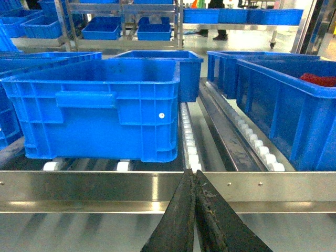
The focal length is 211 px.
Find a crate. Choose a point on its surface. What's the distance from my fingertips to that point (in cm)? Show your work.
Where the fingertips would meet: at (189, 178), depth ≈ 10.1 cm
Crate: at (100, 107), depth ≈ 36.0 cm
Ahead = object depth − fingertip depth = 36.0 − 10.1 = 25.9 cm
Right of the fingertips ≈ -13.0 cm
Down from the fingertips ≈ -6.3 cm
Straight-line distance = √(ahead² + right² + down²) = √(25.9² + (-13.0)² + (-6.3)²) = 29.7 cm
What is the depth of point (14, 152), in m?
0.416
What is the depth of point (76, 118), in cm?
38.9
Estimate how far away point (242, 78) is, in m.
0.733
